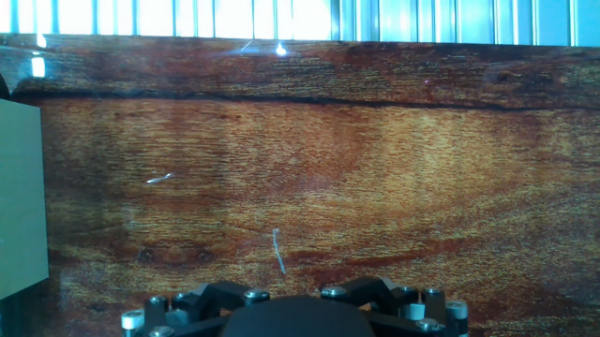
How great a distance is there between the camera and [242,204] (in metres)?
0.422

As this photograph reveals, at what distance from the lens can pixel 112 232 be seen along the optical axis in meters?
0.419

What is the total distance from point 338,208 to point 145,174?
0.638 ft

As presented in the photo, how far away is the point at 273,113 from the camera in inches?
16.65

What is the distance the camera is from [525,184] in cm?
42.9

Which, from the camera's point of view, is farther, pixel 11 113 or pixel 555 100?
pixel 555 100

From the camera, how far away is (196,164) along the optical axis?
0.421 meters

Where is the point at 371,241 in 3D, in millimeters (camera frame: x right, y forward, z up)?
(69, 424, -78)

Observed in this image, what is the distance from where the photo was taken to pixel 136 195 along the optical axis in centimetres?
42.0

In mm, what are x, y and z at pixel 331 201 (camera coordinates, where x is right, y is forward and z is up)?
(29, 423, -37)

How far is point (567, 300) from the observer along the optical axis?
1.407 ft

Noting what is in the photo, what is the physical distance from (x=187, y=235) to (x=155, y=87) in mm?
150

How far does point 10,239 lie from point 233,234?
190mm

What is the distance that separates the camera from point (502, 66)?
0.429 metres

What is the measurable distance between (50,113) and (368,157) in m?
0.318

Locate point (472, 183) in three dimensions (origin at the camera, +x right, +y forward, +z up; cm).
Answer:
(17.0, 42.8, -1.9)

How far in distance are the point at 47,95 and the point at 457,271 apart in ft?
1.452

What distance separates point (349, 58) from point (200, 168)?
18.5 centimetres

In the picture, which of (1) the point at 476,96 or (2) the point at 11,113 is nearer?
(2) the point at 11,113

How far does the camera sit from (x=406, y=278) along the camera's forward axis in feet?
1.393
